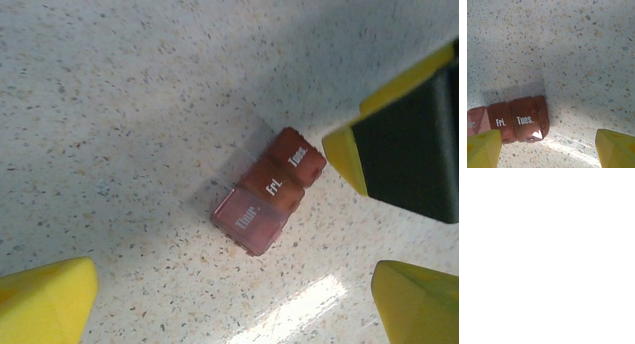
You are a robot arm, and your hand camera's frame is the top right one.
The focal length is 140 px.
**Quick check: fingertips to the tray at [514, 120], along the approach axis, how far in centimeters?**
Around 2.9 centimetres forward.

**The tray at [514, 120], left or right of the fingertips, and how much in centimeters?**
I'd say 3.0 centimetres left.

